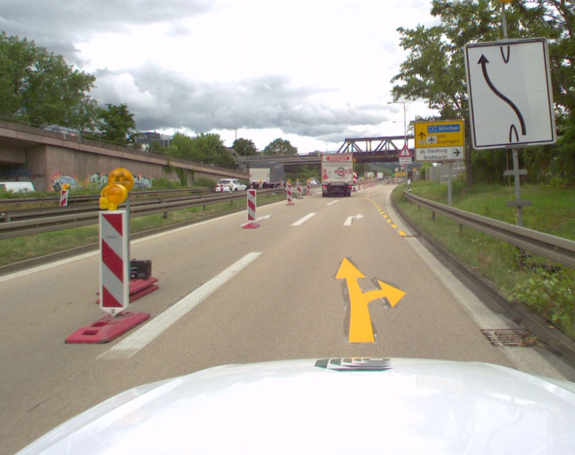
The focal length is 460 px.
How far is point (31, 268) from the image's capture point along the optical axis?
31.4 feet

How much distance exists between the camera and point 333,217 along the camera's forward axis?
19303 mm

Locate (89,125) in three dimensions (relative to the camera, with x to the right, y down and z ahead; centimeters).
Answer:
(-2931, -1543, 7342)

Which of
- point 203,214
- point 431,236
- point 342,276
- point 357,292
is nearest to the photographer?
point 357,292

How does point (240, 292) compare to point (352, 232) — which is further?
point (352, 232)

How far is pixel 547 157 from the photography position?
24170mm

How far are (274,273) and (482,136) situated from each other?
4.05 metres

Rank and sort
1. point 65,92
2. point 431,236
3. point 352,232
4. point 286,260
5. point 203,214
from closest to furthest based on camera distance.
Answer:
point 286,260 < point 431,236 < point 352,232 < point 203,214 < point 65,92

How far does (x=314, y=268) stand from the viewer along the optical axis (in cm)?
834

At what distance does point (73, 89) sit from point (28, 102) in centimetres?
812

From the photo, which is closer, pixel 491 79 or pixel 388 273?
pixel 491 79

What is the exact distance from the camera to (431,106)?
2614 cm

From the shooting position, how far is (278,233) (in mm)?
13951

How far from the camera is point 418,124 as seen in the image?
2261 cm

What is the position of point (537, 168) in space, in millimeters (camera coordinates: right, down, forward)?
(14035, -3214, 23968)

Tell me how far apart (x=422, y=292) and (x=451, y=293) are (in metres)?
0.41

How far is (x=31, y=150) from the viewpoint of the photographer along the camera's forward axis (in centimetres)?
4474

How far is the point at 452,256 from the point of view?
332 inches

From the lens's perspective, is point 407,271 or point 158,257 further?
point 158,257

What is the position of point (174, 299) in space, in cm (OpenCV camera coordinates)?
(-141, 90, 638)

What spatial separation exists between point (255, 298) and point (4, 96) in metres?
59.1

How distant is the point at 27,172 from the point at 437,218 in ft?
137

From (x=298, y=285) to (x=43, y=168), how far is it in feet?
144
